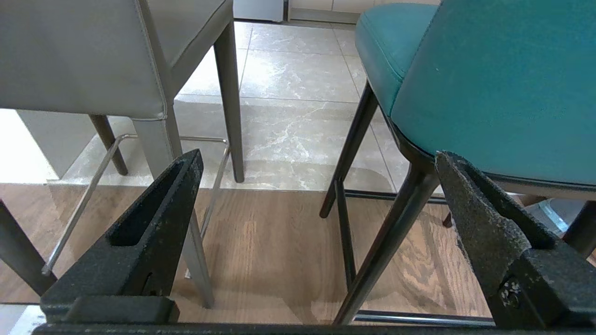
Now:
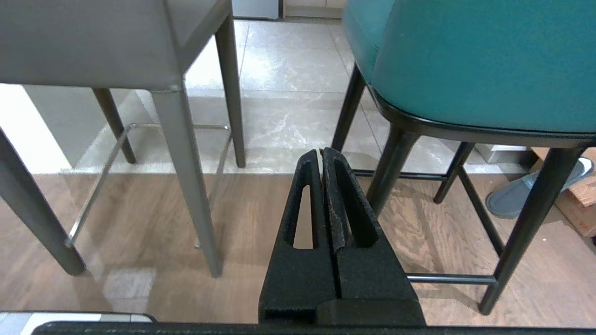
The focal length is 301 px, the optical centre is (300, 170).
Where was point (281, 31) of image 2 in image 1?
[286, 35]
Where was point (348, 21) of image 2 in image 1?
[362, 35]
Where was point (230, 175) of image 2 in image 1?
[227, 191]
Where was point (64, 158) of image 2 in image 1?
[50, 169]
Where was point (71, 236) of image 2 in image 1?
[48, 261]
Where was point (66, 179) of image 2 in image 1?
[52, 191]
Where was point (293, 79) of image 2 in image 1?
[297, 86]
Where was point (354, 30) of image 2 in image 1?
[370, 49]
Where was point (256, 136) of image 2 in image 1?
[256, 147]
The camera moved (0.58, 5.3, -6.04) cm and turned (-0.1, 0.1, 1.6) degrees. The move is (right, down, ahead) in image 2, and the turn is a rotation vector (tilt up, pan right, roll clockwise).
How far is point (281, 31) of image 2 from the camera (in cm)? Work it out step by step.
In image 1: (286, 35)
Lens distortion: small
With the camera's turn undone = (286, 35) rotated by (0.1, -0.1, -1.6) degrees = (282, 35)
Shift in y = 35 - 31 = 4 px, too small to triangulate
Depth by eye ~ 205.2 cm
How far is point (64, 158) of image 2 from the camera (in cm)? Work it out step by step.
In image 1: (50, 169)
Lens distortion: small
With the camera's turn undone = (50, 169) rotated by (0.1, -0.1, -1.6) degrees = (49, 175)
Shift in y = 175 - 158 = 17 px
Pixels from centre = 175 - 170 = 5 px
Depth = (focal length * move down - pixels from centre * move ahead) / shift = (301 * 5.3 - 5 * (-6.04)) / 17 = (1595.3 - (-30.2)) / 17 = 1625.5 / 17 = 95.6 cm
